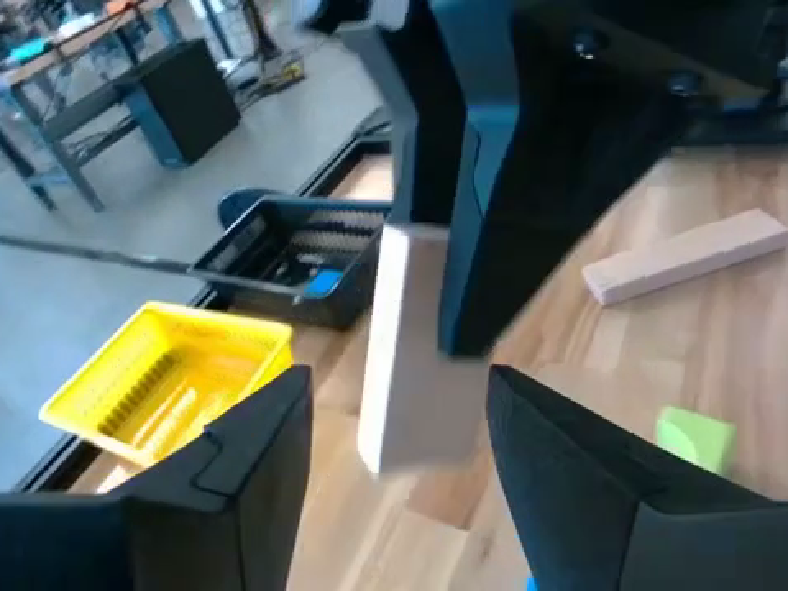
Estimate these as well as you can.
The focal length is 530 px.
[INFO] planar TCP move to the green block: Right: 141 millimeters / down: 85 millimeters.
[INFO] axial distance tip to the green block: 109 millimeters.
